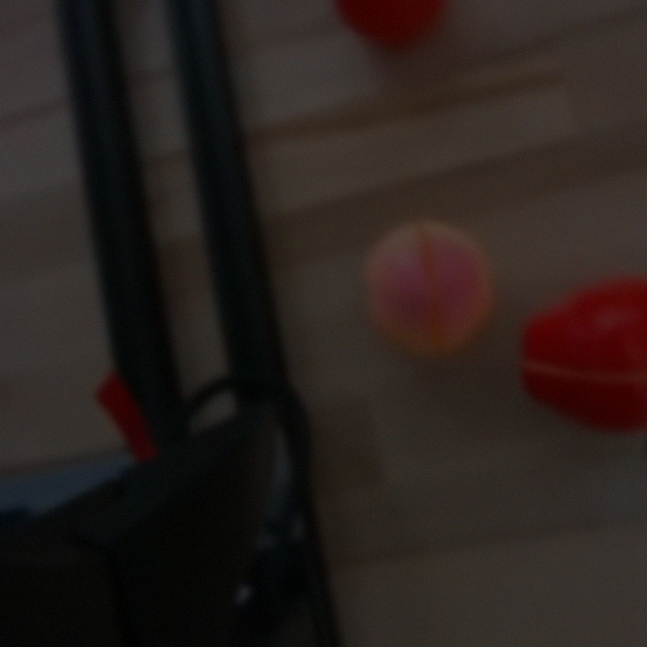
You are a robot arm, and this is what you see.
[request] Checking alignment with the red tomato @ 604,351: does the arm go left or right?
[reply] With the gripper as reference, the red tomato @ 604,351 sits to the right.
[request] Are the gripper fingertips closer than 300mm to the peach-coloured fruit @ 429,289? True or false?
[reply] True.
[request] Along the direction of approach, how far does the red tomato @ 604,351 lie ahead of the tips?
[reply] For the fingertips to be even with the red tomato @ 604,351, the arm must advance 103mm.
